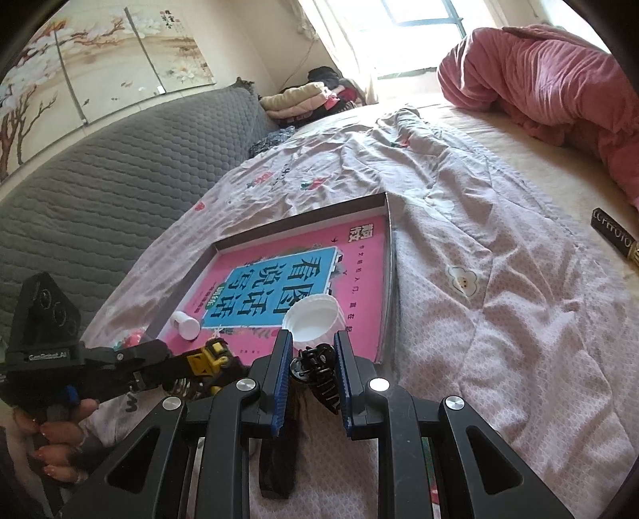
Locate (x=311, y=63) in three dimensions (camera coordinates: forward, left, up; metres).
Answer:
(1.954, 0.037, 2.286)

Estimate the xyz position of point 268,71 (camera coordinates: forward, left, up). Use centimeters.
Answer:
(204.5, 52.4, 228.6)

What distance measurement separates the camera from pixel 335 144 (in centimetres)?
65.8

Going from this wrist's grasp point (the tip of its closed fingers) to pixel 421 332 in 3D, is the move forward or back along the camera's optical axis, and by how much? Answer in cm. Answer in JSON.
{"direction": "forward", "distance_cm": 2.7}

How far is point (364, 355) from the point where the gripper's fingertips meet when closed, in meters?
0.05

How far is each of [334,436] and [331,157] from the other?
0.62 meters

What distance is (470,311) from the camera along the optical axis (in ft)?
0.56

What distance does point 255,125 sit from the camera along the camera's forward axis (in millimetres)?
1423

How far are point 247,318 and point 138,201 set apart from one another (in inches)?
32.22

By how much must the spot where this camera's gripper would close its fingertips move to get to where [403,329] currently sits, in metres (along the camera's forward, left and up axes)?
(0.033, -0.061, -0.003)

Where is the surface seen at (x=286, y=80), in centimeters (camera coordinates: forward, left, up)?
(209.8, 31.6, 215.0)

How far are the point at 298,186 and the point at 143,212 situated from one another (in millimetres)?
644

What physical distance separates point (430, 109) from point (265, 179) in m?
0.72

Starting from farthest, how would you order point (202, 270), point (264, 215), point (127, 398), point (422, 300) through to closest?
point (264, 215), point (202, 270), point (127, 398), point (422, 300)

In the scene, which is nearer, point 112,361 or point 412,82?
point 112,361

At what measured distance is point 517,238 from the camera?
0.541 feet

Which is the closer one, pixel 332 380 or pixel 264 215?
pixel 332 380

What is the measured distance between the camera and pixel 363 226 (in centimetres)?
29.9

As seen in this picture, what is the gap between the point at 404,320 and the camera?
16.7cm

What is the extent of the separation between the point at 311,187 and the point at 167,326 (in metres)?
0.37

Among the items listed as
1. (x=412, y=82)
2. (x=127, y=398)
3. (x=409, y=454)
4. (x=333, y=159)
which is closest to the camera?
(x=409, y=454)

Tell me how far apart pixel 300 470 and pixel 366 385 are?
0.11m

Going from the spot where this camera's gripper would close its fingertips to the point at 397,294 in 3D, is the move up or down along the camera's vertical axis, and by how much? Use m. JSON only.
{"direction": "up", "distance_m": 0.021}

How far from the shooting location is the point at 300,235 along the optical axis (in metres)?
0.35

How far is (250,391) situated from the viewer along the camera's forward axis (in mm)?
75

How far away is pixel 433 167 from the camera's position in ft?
1.18

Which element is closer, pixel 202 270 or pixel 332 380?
pixel 332 380
